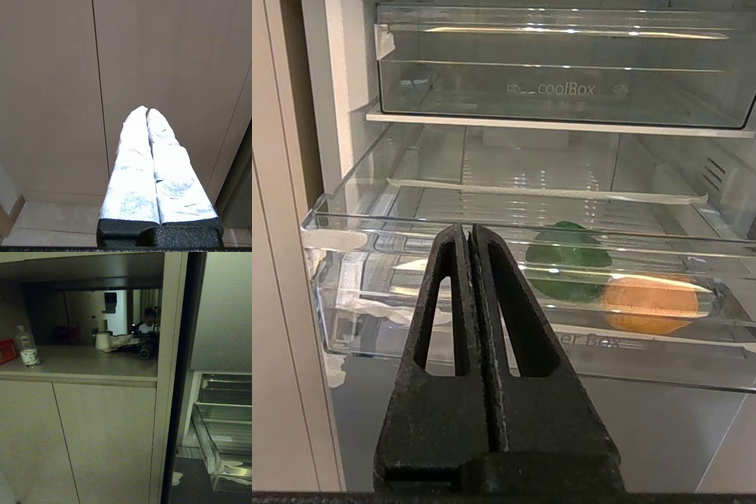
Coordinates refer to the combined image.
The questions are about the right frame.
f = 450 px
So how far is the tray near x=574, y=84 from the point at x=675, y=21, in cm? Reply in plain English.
Straight-line distance, the tray near x=574, y=84 to the point at x=675, y=21: 11.4 cm.

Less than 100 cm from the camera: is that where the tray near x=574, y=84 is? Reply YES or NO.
YES

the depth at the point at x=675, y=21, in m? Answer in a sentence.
The camera is separated from the point at x=675, y=21 by 0.510 m.

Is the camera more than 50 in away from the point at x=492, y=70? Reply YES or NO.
NO

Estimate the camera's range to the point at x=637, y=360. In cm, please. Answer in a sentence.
In this image, the depth of the point at x=637, y=360 is roughly 43.5 cm.

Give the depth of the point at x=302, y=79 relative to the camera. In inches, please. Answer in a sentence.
The z-distance from the camera to the point at x=302, y=79 is 21.7 in.

